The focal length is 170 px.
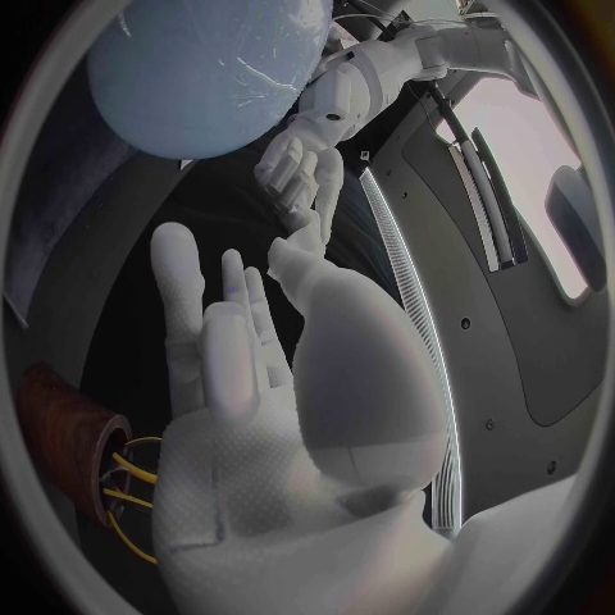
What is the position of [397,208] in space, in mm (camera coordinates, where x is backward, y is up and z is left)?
(-1776, 955, -1149)

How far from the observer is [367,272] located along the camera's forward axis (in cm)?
134.3

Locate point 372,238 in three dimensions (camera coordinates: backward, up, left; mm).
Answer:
(-1704, 579, -741)

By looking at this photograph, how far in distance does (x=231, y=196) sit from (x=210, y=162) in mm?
264

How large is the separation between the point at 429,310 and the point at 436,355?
32.5 cm

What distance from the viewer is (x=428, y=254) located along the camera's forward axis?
135.7 centimetres

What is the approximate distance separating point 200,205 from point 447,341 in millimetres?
1778

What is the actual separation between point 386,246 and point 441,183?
0.86 m

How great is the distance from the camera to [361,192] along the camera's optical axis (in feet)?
7.23

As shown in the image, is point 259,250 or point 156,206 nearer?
point 156,206

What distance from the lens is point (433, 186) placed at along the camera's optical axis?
132.7 cm

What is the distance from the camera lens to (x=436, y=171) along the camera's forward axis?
50.77 inches

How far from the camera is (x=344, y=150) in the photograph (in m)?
2.26

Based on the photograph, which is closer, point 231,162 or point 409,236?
point 231,162

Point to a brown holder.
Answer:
(58, 422)

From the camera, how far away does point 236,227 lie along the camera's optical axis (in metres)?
0.74

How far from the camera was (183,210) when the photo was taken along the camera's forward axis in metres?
0.59

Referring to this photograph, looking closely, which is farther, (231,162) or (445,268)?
(445,268)
